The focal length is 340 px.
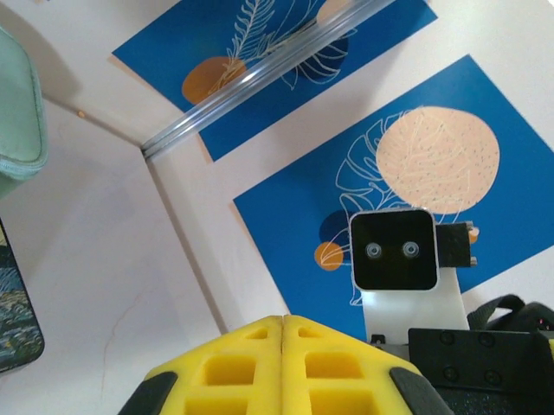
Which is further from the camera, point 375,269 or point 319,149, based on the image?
point 319,149

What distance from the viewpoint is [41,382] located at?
1.059ft

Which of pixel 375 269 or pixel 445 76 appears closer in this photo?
pixel 375 269

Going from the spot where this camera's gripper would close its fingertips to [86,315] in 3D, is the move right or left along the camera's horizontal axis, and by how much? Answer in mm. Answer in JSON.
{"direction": "left", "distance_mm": 234}

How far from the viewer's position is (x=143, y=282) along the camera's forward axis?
1.799ft

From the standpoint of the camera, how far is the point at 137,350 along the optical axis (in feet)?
1.492

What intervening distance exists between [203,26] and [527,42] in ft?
2.170

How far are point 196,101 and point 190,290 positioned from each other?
45.8cm

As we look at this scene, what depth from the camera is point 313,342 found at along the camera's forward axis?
74 mm

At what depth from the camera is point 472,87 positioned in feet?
2.338

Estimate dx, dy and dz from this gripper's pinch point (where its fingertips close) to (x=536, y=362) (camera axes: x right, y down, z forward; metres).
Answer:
(0.105, 0.030, 0.046)

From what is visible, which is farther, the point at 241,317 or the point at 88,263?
the point at 241,317

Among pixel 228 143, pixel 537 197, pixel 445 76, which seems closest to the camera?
pixel 537 197

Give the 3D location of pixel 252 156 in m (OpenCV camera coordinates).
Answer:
(-0.061, -0.121, 0.826)

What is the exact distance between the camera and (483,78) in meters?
0.709

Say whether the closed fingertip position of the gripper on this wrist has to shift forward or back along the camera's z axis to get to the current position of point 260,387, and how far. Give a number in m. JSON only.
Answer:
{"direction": "back", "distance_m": 0.035}

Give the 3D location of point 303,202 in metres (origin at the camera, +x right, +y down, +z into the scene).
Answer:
(0.059, -0.010, 0.772)

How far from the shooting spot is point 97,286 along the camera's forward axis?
0.453m

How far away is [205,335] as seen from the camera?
628 millimetres

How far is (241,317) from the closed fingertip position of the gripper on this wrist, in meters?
0.701

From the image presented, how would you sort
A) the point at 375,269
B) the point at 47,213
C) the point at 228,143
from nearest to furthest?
the point at 375,269, the point at 47,213, the point at 228,143

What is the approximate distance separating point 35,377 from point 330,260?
53.8cm

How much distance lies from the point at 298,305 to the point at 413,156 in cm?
40.2

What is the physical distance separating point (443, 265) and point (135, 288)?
0.474m

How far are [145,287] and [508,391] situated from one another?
0.512 m

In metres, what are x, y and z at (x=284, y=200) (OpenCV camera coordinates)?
(0.016, -0.016, 0.785)

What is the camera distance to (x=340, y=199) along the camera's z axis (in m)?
0.751
